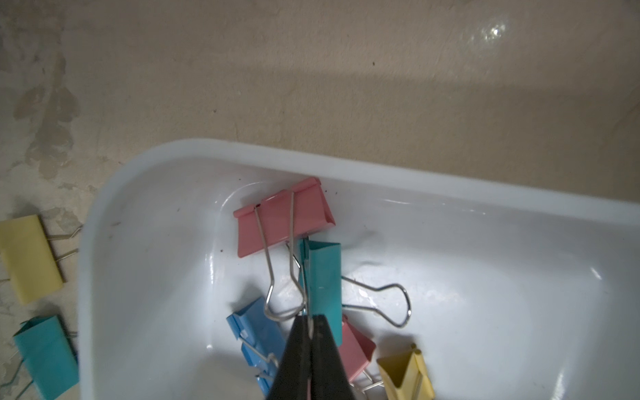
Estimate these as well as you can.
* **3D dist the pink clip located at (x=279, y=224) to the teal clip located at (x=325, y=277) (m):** 0.033
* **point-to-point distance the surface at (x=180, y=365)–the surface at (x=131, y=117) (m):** 0.131
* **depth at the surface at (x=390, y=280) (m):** 0.129
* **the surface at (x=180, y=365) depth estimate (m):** 0.128
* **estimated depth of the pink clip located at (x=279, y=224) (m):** 0.115
